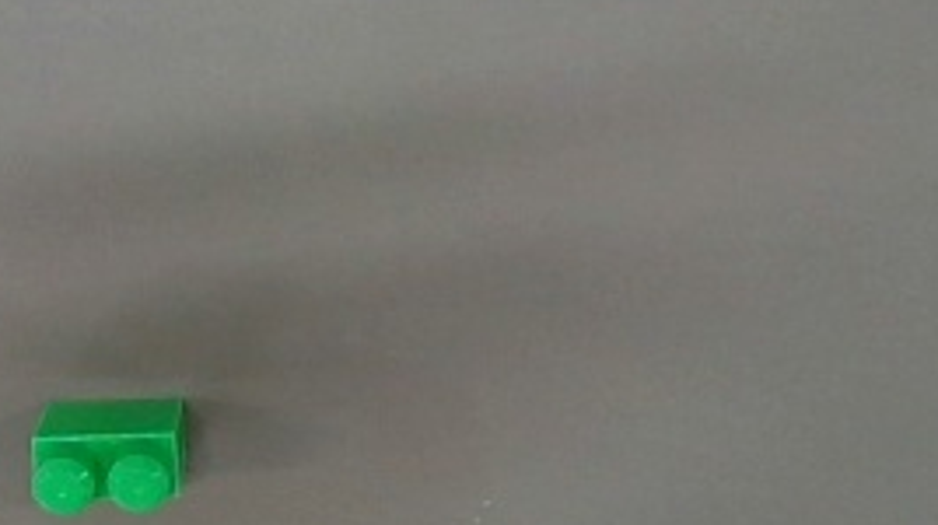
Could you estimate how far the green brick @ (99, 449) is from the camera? The camera is 0.58 metres from the green brick @ (99, 449).
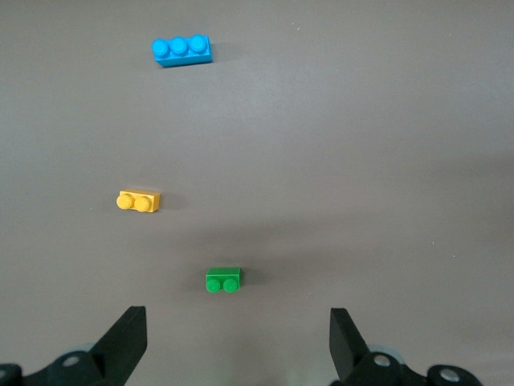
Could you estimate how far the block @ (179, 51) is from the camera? The camera is 0.52 metres from the block @ (179, 51).
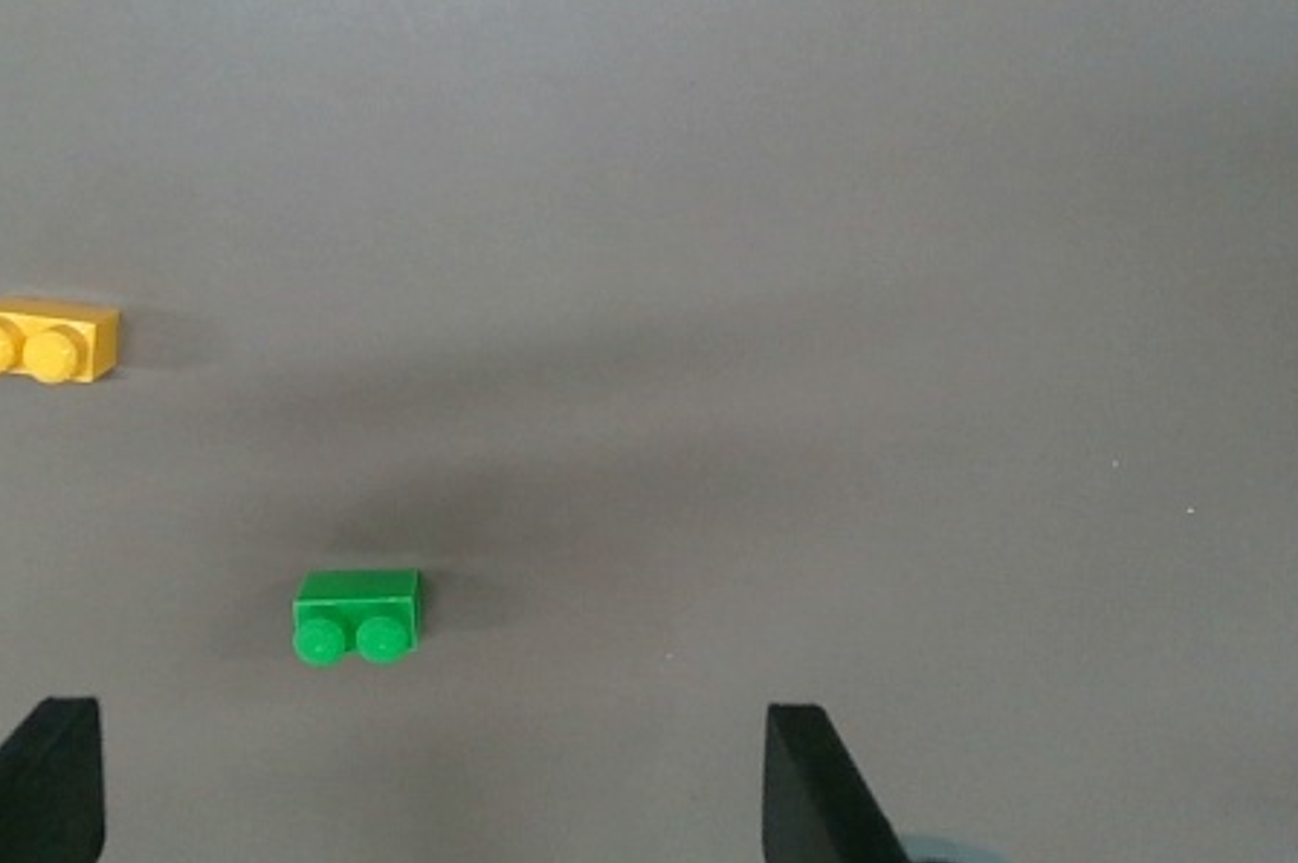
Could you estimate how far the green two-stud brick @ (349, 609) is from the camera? The camera is 0.59 metres from the green two-stud brick @ (349, 609).
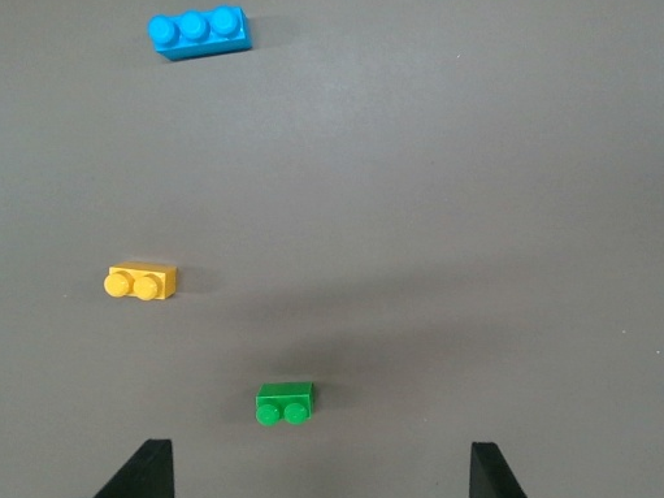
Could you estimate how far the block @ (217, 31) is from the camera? The camera is 0.51 metres from the block @ (217, 31).
